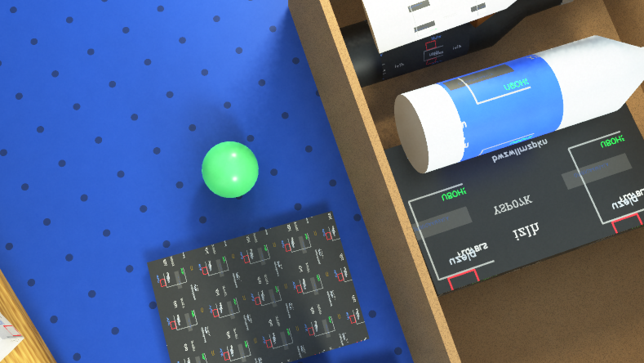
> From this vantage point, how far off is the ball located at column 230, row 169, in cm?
78.6
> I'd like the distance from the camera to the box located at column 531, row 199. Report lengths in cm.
79.0
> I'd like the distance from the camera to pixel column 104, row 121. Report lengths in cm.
85.9
